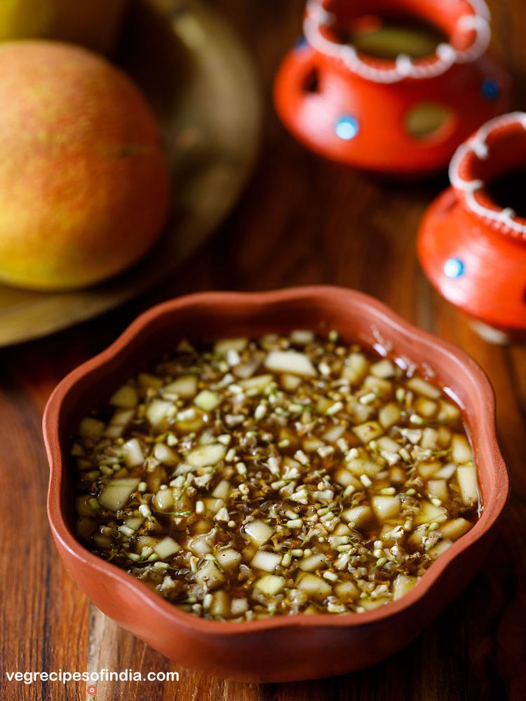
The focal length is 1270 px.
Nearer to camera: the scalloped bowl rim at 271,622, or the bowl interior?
the scalloped bowl rim
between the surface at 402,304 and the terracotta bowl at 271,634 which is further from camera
the surface at 402,304
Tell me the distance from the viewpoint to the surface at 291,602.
approximately 35.2 cm
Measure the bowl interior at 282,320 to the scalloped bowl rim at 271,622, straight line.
approximately 11.8 cm
